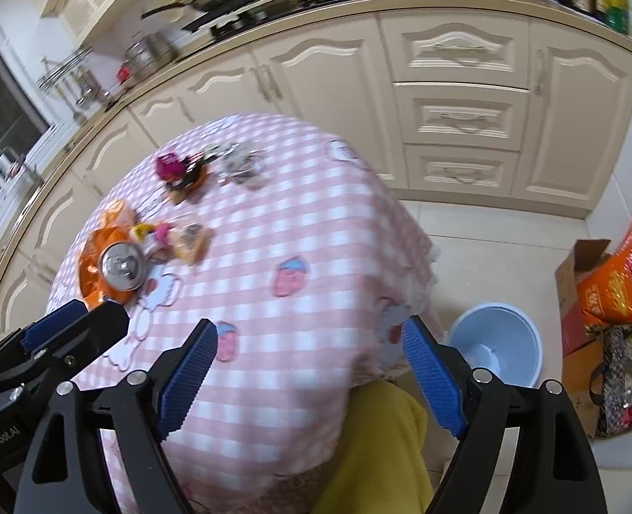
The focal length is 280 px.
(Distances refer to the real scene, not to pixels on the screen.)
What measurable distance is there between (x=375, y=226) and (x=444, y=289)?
0.757 metres

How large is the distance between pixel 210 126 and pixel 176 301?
32.3cm

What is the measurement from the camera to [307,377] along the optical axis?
153 millimetres

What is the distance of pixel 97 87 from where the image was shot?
113.7cm

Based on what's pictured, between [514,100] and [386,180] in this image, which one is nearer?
[514,100]

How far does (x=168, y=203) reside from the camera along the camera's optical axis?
31.7cm

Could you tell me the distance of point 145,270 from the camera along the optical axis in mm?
250

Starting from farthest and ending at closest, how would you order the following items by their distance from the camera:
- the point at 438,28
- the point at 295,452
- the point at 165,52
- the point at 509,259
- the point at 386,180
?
the point at 165,52 > the point at 386,180 > the point at 509,259 > the point at 438,28 > the point at 295,452

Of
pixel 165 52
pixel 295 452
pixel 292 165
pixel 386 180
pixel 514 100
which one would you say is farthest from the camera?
pixel 165 52

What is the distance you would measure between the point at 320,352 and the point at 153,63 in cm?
170.9

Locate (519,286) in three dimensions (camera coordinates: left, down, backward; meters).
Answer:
(-0.687, 0.107, -0.754)

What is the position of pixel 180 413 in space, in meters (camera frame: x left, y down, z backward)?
(0.042, 0.049, -0.070)

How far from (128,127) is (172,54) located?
56.8 cm

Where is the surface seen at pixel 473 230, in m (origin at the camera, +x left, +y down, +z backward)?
(-0.585, -0.093, -0.917)

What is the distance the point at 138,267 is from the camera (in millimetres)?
242

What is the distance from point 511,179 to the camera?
77.1 cm

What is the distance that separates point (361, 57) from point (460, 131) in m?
0.369

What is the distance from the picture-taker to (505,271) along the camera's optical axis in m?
0.800

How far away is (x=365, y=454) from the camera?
28.2 cm

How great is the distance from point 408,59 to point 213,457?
2.762 ft

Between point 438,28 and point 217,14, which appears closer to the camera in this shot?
point 438,28

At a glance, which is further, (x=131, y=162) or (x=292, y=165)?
(x=131, y=162)

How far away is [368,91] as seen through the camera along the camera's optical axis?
706mm
